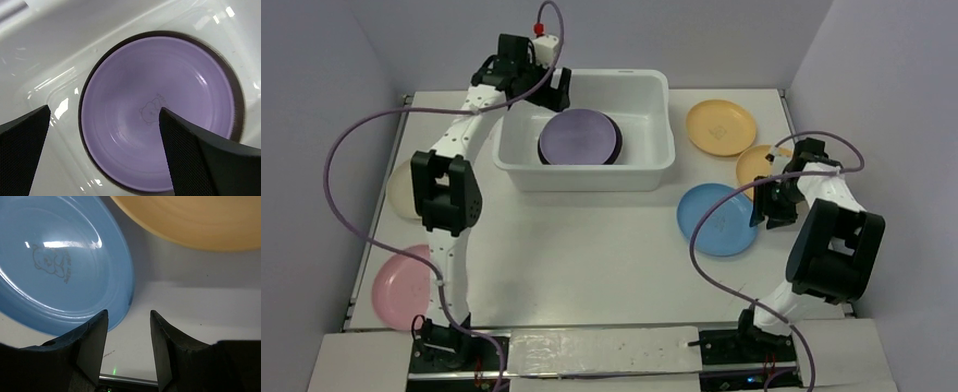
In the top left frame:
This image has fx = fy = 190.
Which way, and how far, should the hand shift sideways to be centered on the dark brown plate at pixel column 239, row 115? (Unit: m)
Right: 0.172 meters
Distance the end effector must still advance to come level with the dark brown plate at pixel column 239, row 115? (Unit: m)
Roughly 0.048 meters
